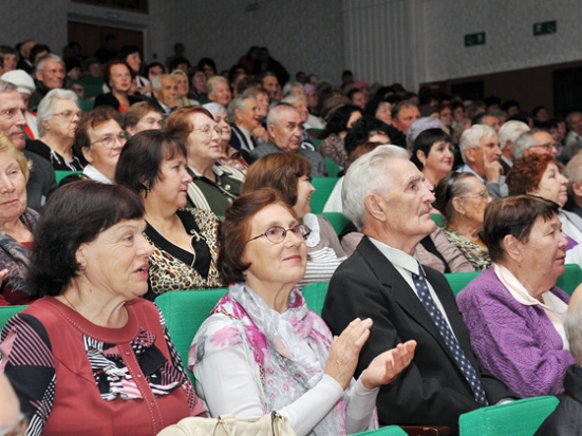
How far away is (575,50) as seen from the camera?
11.2 meters

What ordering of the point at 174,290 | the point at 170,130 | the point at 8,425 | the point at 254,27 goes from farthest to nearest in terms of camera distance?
the point at 254,27
the point at 170,130
the point at 174,290
the point at 8,425

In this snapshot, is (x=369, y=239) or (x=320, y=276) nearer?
(x=369, y=239)

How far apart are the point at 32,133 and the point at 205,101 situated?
4.02m

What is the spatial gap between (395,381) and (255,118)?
4.16 metres

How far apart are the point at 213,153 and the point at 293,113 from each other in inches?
73.2

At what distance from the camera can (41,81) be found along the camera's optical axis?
22.1 feet

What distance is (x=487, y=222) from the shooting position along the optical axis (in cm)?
289

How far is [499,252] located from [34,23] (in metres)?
10.8

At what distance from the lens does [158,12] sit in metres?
14.3

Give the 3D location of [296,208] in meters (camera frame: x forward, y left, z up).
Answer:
(3.34, -0.02, 0.04)

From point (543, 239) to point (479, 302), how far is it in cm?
33

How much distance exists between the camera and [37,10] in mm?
12364

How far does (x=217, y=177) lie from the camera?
4.28 m

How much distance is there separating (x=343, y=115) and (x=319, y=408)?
446 cm

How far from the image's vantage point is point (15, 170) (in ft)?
8.82

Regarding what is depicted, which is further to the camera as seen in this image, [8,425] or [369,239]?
[369,239]

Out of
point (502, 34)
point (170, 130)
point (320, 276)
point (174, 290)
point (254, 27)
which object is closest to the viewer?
point (174, 290)

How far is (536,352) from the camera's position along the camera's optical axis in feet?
8.37

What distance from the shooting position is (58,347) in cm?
173

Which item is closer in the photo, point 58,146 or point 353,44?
point 58,146

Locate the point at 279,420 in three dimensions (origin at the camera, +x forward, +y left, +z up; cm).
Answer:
(149, 2, -35)

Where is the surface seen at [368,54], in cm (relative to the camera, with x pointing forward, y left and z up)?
(1240, -110, 233)
